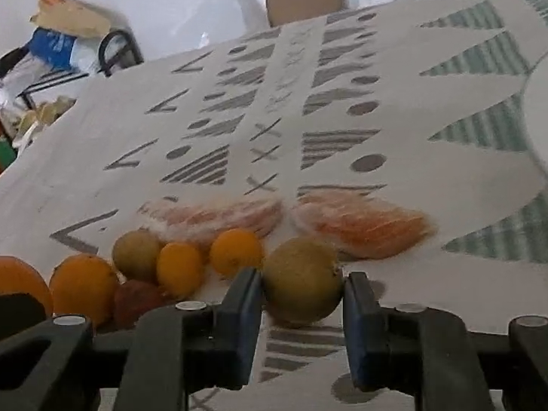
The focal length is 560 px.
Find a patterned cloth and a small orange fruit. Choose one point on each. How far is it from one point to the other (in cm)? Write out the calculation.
Patterned cloth: pixel (401, 100), depth ~ 34.5 cm
Small orange fruit: pixel (237, 249), depth ~ 25.0 cm
Gap in the image plane ~ 11.7 cm
Depth gap = 34.5 - 25.0 = 9.5 cm
Distance = sqrt(gap in the image plane**2 + depth gap**2) = sqrt(11.7**2 + 9.5**2) = 15.1 cm
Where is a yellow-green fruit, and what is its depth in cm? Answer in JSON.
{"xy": [300, 274], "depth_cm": 12.4}
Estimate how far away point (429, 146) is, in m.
0.298
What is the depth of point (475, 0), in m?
0.466
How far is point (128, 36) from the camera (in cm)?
190.8
